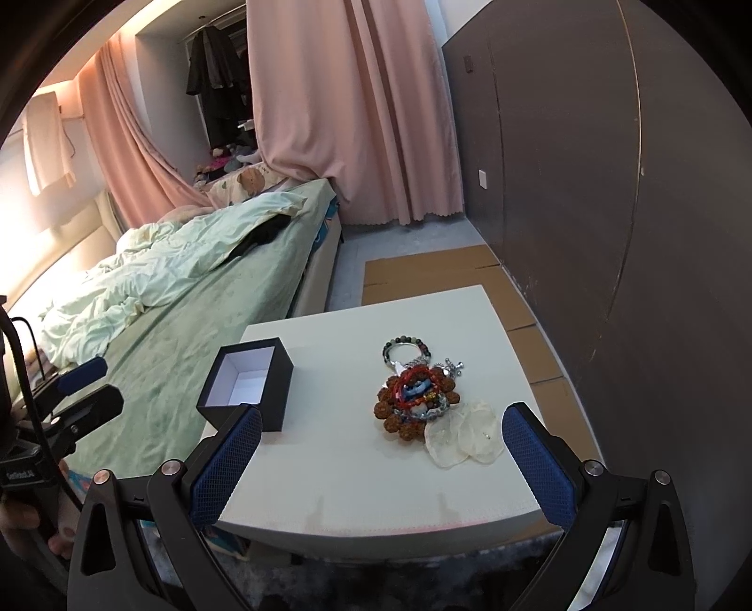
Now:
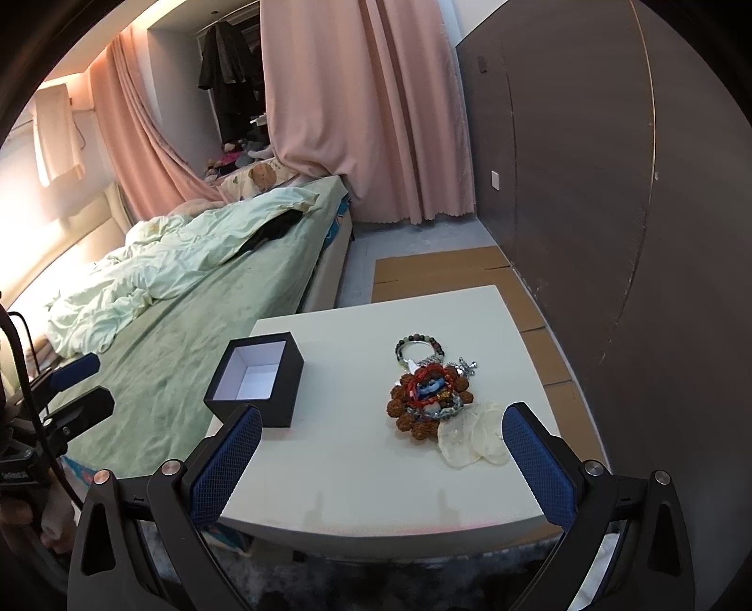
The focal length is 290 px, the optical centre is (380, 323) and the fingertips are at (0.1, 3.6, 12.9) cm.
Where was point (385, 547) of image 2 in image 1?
[382, 547]
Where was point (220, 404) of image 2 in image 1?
[213, 410]
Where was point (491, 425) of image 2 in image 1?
[478, 424]
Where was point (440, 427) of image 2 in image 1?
[427, 428]
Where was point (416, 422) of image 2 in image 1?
[403, 424]
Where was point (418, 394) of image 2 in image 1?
[404, 396]
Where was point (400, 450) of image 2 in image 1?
[389, 451]
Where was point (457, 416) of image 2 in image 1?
[443, 416]
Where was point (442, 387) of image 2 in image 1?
[429, 388]
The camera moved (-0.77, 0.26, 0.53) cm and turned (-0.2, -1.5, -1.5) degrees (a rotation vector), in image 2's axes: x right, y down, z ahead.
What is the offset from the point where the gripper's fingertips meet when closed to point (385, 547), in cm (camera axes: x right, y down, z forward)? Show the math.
Match in image 1: (382, 547)
Lens distortion: too large to triangulate
Estimated depth ≈ 25.5 cm
Right of the camera ≈ 0.5 cm
Down from the camera ≈ 25.2 cm
Offset = (right, down, depth) - fingertips = (0.5, 25.2, 25.5) - (0.1, 3.6, 12.9) = (0.4, 21.6, 12.6) cm
If I closed now, would that point be between the fingertips? no
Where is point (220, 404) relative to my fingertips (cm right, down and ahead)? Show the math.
Match in image 1: (213, 410)
Lens distortion: too large to triangulate
Estimated depth ≈ 30.1 cm
Right of the camera ≈ -19.2 cm
Down from the camera ≈ 9.8 cm
Offset = (right, down, depth) - fingertips = (-19.2, 9.8, 30.1) - (0.1, 3.6, 12.9) = (-19.3, 6.2, 17.2) cm
If I closed now, would that point be between the fingertips? no
